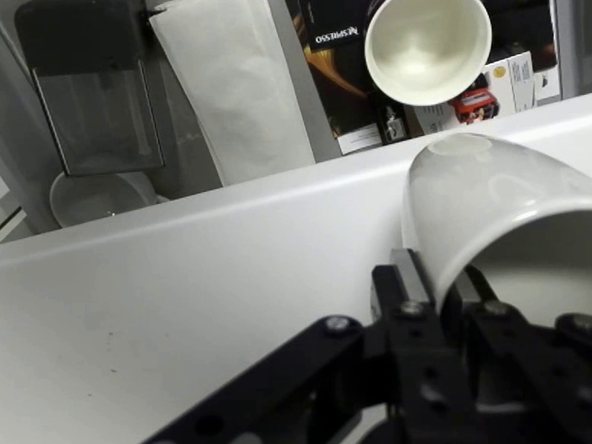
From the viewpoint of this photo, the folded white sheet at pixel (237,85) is 47.3 centimeters away.
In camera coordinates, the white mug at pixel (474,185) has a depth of 16.8 centimeters.
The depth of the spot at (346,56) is 47.0 centimeters.
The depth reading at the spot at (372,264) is 35.0 centimeters.
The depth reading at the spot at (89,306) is 38.9 centimeters.
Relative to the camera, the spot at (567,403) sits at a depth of 8.4 centimeters.
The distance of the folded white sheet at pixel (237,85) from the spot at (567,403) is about 42.9 centimeters.
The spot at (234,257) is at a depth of 35.5 centimeters.
